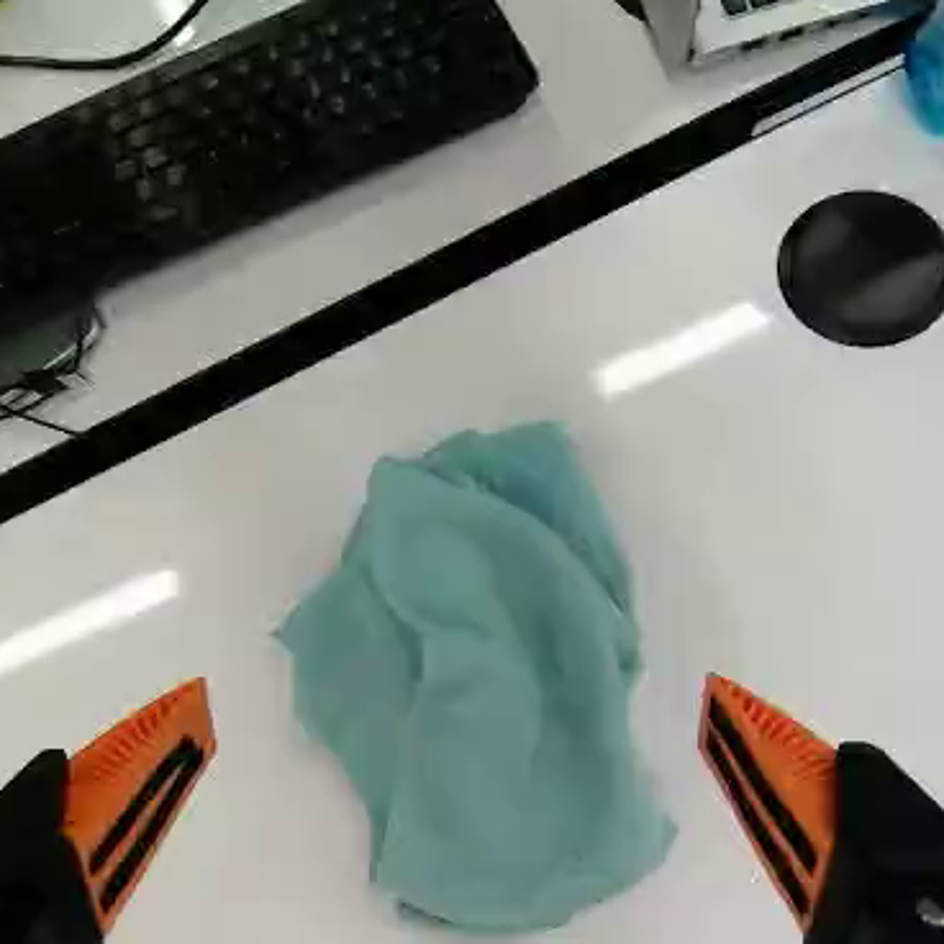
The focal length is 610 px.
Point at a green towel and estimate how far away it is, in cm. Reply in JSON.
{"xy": [465, 650], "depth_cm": 27.3}
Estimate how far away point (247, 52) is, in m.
0.362
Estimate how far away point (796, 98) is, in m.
0.356
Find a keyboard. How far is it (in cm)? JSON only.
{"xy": [404, 60], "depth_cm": 35.2}
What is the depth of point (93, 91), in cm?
39.8
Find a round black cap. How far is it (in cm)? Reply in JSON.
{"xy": [865, 262], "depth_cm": 32.8}
